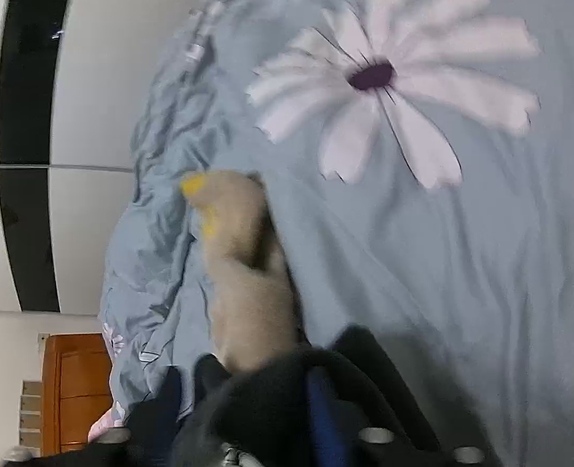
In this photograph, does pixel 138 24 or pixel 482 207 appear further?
pixel 138 24

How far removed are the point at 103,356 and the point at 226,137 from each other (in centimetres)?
155.9

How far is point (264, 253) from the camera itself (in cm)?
29.1

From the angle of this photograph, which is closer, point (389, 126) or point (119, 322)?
point (389, 126)

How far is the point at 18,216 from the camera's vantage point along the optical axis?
1.206 metres

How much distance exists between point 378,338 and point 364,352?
0.030 meters

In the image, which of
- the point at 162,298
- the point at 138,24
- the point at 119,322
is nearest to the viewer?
the point at 162,298

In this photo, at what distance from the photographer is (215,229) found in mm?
332

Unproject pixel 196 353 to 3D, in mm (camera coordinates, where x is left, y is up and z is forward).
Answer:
(155, -206, 520)

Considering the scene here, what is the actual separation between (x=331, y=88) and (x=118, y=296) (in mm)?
782

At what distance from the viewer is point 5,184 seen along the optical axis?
1082 millimetres

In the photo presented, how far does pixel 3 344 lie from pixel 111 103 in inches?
61.57

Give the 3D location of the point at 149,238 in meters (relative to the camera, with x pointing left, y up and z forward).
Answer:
(0.280, -0.005, 0.625)

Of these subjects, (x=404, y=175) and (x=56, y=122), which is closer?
(x=404, y=175)

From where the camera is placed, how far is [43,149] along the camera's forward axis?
1.097 m

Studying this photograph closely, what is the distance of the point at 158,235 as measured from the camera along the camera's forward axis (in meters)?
0.611

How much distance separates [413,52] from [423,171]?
8.2 cm

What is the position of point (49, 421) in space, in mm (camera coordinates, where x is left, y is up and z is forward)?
(1152, -886, 1075)

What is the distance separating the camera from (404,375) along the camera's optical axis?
0.520 ft

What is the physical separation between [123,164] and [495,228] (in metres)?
1.489

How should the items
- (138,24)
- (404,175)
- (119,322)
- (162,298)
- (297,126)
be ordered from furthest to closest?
(138,24)
(119,322)
(162,298)
(297,126)
(404,175)

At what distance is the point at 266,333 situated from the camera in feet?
0.736

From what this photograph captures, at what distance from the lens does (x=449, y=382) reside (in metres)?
0.139
